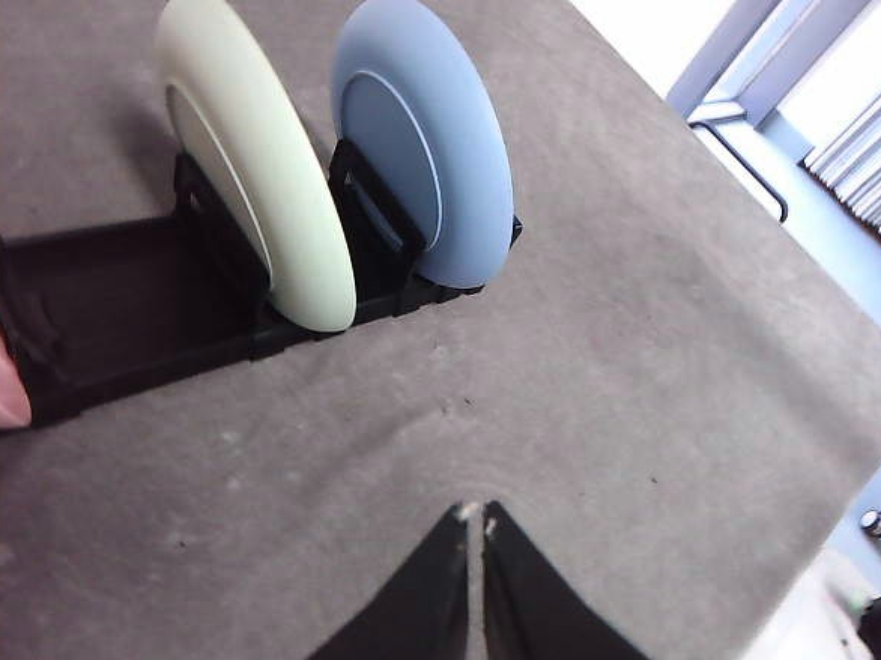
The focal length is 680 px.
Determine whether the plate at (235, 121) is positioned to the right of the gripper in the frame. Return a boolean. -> false
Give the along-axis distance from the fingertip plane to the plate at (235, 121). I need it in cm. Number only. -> 22.5
